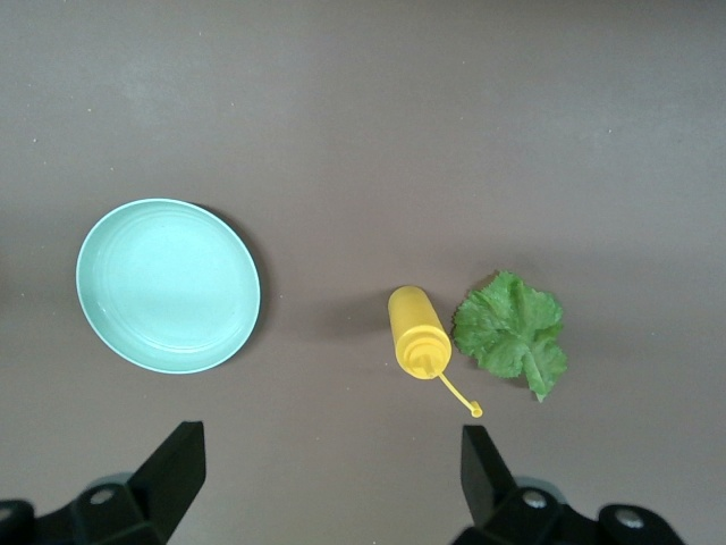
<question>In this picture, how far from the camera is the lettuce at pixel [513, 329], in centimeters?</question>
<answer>50.6 cm</answer>
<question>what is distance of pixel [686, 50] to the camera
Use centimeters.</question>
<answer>44.0 cm</answer>
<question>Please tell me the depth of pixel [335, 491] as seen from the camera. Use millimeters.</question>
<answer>570 mm</answer>
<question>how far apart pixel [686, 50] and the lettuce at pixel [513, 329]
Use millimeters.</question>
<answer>335 mm</answer>
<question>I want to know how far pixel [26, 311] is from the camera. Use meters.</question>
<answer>0.504 m</answer>
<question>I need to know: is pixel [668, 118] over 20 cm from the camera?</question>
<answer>yes</answer>
